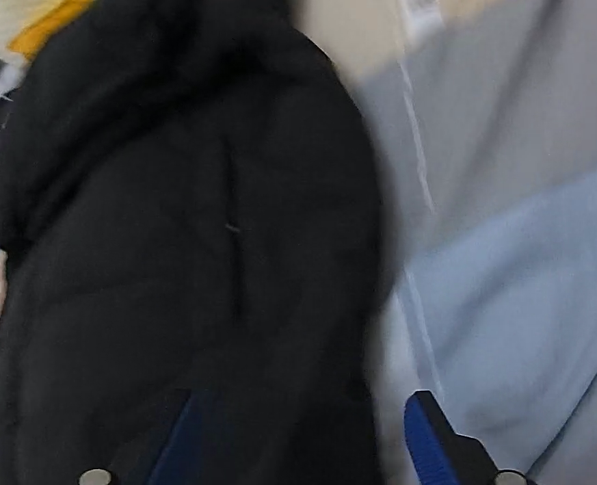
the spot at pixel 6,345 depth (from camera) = 33.4 cm
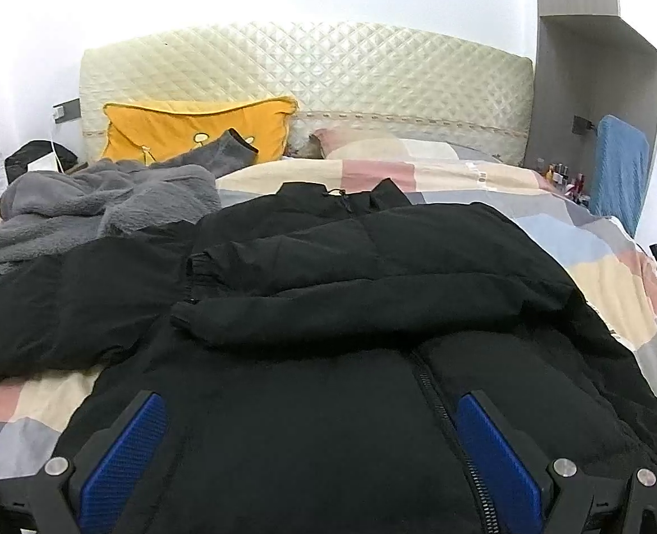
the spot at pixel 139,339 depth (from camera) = 29.1 cm
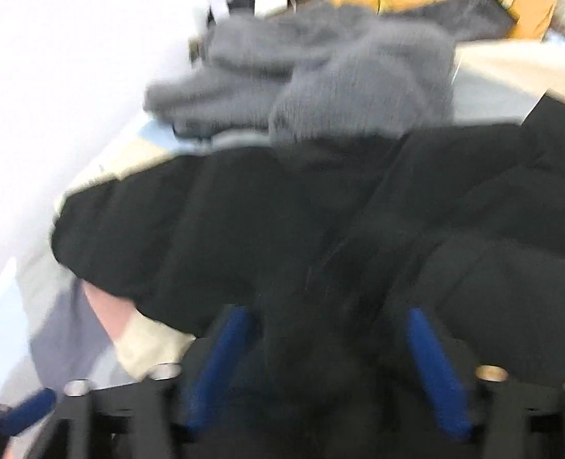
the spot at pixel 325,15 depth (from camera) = 51.5 cm
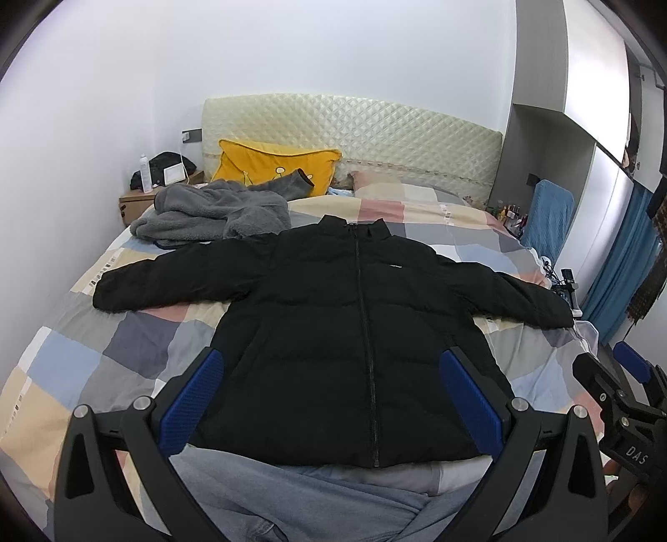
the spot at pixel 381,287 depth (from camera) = 56.4 cm
